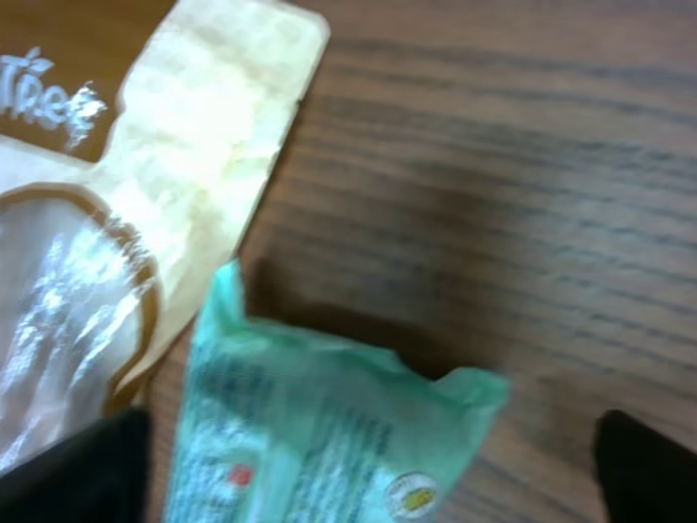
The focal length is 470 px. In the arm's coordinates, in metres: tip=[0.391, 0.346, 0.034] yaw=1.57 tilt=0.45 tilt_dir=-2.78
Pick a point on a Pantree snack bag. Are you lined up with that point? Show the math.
Pantree snack bag: at (109, 103)
Going straight down, the gripper lands at: (392, 415)
Gap right in the picture ≈ -0.080 m
Gap up in the picture ≈ 0.077 m
Picture right, in the arm's axes = (cos(yaw), sin(yaw)) = (cos(1.57), sin(1.57)) = (0.001, 1.000)
Picture up, in the arm's axes = (-sin(yaw), cos(yaw)) = (-1.000, 0.001)
Move = gap right × picture right + gap up × picture up = -0.080 × (0.001, 1.000) + 0.077 × (-1.000, 0.001) = (-0.077, -0.080) m
Target = tip + move = (0.391, 0.346) + (-0.077, -0.080) = (0.314, 0.266) m
Distance to move = √((-0.077)² + (-0.080)²) = 0.111 m
Lined up (within 0.02 m)? 0.111 ≥ 0.02, so no
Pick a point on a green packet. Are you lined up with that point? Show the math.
Green packet: at (323, 438)
Going straight down, the gripper lands at: (392, 415)
Gap right in the picture ≈ -0.016 m
Gap up in the picture ≈ -0.006 m
Picture right, in the arm's axes = (cos(yaw), sin(yaw)) = (cos(1.57), sin(1.57)) = (0.001, 1.000)
Picture up, in the arm's axes = (-sin(yaw), cos(yaw)) = (-1.000, 0.001)
Move = gap right × picture right + gap up × picture up = -0.016 × (0.001, 1.000) + (-0.006) × (-1.000, 0.001) = (0.006, -0.016) m
Target = tip + move = (0.391, 0.346) + (0.006, -0.016) = (0.397, 0.330) m
Distance to move = √(0.006² + (-0.016)²) = 0.017 m
Lined up (within 0.02 m)? 0.017 < 0.02, so yes
